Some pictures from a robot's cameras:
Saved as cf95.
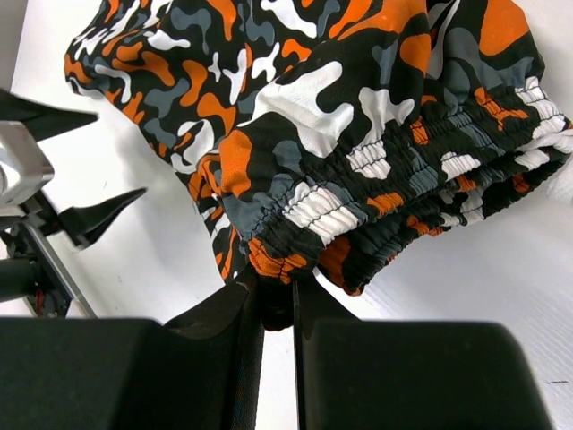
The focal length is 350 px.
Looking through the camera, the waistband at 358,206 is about 11.9 cm away.
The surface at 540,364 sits 20.7 cm from the camera.
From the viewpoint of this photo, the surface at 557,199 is 19.8 cm away.
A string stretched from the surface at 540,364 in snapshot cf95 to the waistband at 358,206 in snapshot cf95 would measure 18.1 cm.
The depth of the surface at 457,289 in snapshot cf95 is 23.2 cm.
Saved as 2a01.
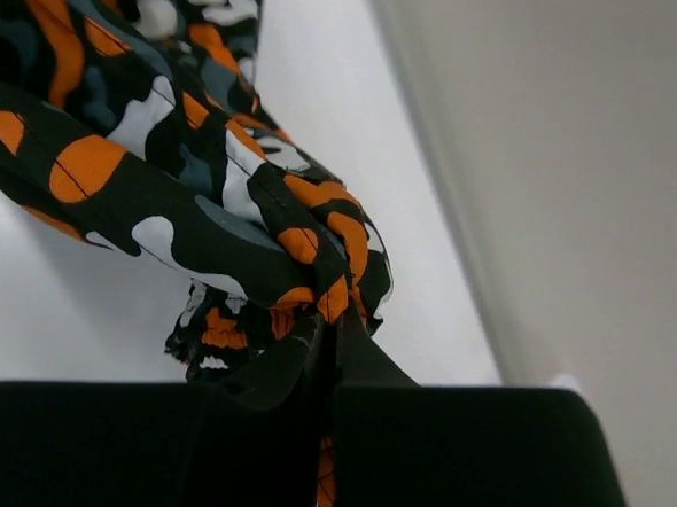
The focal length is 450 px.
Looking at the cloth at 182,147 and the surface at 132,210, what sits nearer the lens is the surface at 132,210.
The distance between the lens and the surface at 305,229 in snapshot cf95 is 11.2 cm.
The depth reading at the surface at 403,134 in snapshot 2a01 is 49.2 cm.
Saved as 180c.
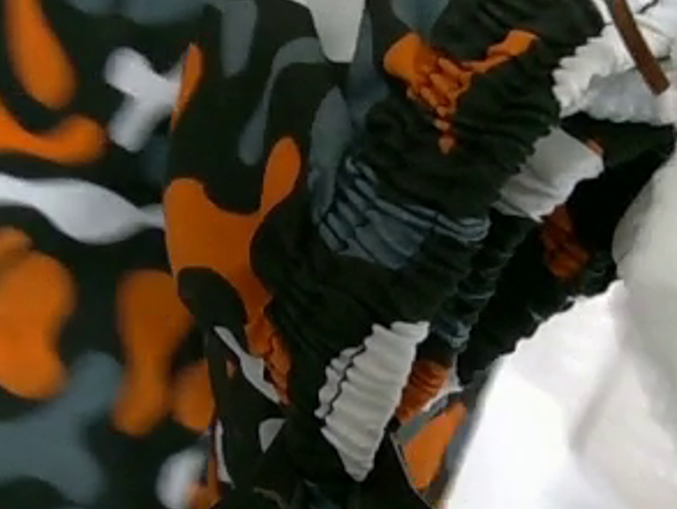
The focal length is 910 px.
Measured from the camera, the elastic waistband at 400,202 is 10.9 cm away.
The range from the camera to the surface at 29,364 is 28.1 cm.
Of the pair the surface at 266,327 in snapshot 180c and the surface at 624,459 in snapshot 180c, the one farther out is the surface at 624,459 in snapshot 180c.
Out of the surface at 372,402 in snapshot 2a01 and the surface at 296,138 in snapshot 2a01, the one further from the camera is the surface at 296,138 in snapshot 2a01.
